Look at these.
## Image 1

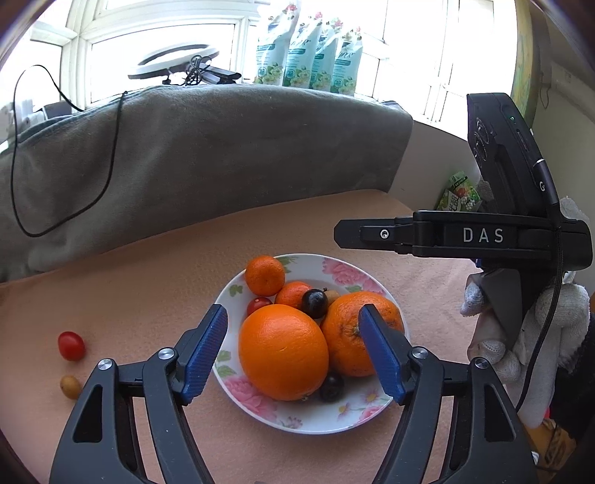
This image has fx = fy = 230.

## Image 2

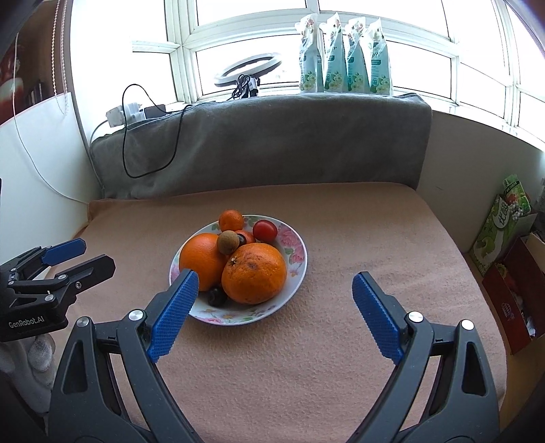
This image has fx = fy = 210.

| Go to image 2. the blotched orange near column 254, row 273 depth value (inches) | 7.8 |
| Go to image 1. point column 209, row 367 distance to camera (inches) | 3.4 |
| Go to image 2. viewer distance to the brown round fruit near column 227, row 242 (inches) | 9.0 |
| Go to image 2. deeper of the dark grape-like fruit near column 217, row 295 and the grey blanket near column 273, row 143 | grey blanket |
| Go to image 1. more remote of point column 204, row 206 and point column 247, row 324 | point column 204, row 206 |
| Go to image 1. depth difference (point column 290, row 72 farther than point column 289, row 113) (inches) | 5.2 |
